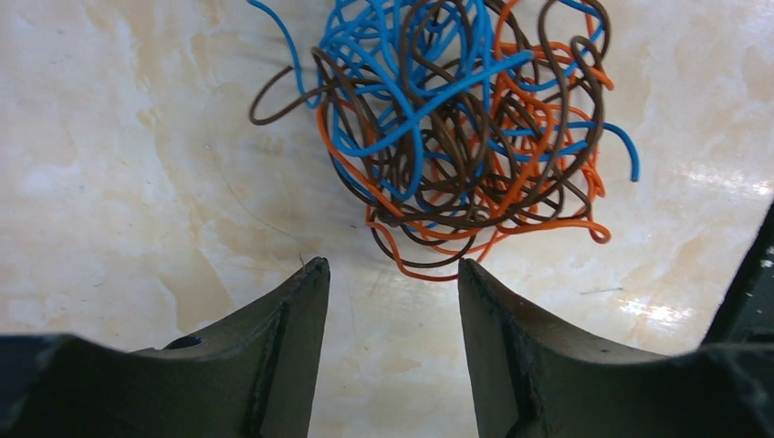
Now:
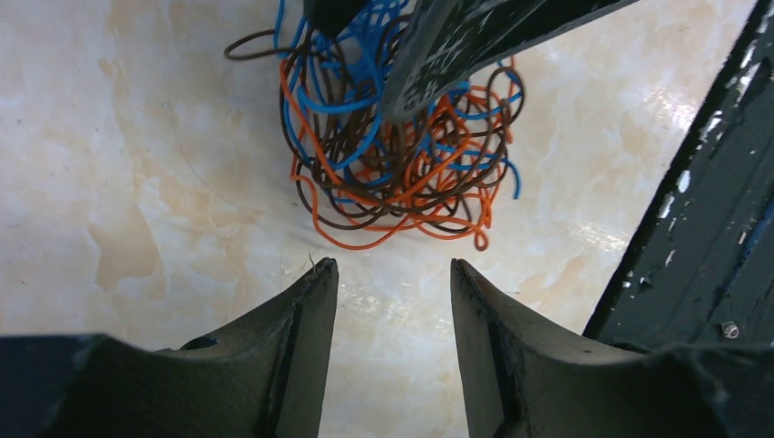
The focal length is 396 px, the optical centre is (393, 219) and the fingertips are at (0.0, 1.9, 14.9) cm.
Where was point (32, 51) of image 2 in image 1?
[77, 116]
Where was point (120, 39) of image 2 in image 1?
[152, 87]
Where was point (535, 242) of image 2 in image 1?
[637, 228]
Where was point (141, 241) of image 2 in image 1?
[210, 285]
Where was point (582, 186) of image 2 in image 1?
[694, 154]
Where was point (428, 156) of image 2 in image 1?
[501, 156]
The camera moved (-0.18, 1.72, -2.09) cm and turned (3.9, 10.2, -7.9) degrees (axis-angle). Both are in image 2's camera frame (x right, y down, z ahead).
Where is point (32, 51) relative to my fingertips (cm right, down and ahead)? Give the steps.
Match in image 1: (77, 116)
Lens distortion: small
Corrected for the turn = (77, 116) rotated by (-3.9, -10.2, 7.9) degrees = (-30, 75)
Disparity in x = -30 - 32 = -62 px
Pixels from centre = -30 - 393 = -423 px
Depth = (focal length * move right - pixels from centre * move ahead) / disparity = (396 * (-0.18) - (-423) * (-2.09)) / (-62) = (-71.28 - 884.07) / (-62) = -955.35 / (-62) = 15.4 cm
Right of the camera ≈ -14.2 cm
Down from the camera ≈ -6.6 cm
Offset = (right, down, depth) - fingertips = (-14.2, -6.6, 15.4) - (0.0, 1.9, 14.9) = (-14.2, -8.5, 0.5) cm
Is that point where the fingertips would close? no
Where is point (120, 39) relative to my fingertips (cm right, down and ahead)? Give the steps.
Match in image 1: (152, 87)
Lens distortion: small
Corrected for the turn = (152, 87) rotated by (-3.9, -10.2, 7.9) degrees = (73, 61)
Disparity in x = 73 - 120 = -47 px
Pixels from centre = 73 - 393 = -320 px
Depth = (focal length * move right - pixels from centre * move ahead) / disparity = (396 * (-0.18) - (-320) * (-2.09)) / (-47) = (-71.28 - 668.8) / (-47) = -740.08 / (-47) = 15.7 cm
Right of the camera ≈ -11.0 cm
Down from the camera ≈ -7.2 cm
Offset = (right, down, depth) - fingertips = (-11.0, -7.2, 15.7) - (0.0, 1.9, 14.9) = (-11.0, -9.1, 0.8) cm
Is that point where the fingertips would close? no
